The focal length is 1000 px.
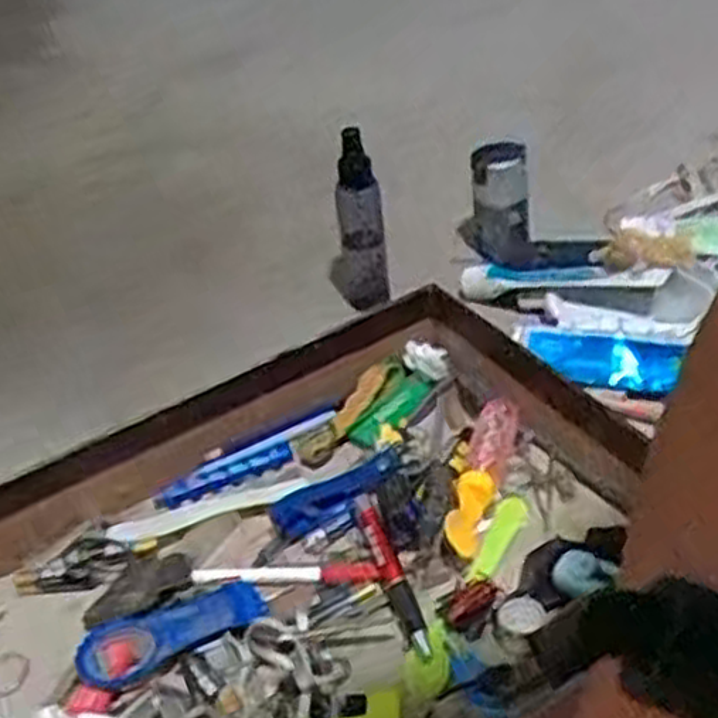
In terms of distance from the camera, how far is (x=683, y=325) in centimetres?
74.1

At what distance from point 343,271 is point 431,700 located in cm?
41.3

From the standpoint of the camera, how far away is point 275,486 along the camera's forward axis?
66.3 cm

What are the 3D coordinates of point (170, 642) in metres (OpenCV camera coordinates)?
(-0.106, 0.160, 0.572)

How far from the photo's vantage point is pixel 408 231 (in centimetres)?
116.0

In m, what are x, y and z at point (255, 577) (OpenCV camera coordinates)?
(-0.062, 0.132, 0.611)

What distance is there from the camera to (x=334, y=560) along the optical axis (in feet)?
2.030

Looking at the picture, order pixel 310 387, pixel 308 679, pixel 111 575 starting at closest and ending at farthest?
pixel 308 679 → pixel 111 575 → pixel 310 387

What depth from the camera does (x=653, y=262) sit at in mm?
763

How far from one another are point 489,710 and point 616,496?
169 mm

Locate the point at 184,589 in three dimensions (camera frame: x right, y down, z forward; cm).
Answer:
(-10.4, 13.8, 60.4)

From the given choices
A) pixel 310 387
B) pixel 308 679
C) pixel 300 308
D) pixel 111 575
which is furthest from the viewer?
pixel 300 308

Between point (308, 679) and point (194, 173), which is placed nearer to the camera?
point (308, 679)

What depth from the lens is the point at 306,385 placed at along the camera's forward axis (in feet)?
2.315

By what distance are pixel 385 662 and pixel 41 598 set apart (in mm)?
222

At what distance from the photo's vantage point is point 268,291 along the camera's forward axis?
0.969m

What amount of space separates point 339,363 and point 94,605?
0.230 m

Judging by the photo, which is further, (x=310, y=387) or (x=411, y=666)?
(x=310, y=387)

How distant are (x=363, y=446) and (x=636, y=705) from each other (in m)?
0.430

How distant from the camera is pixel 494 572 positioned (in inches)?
23.32

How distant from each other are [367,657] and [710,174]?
1.933 feet

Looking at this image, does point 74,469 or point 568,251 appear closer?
point 74,469

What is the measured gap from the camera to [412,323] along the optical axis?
747mm
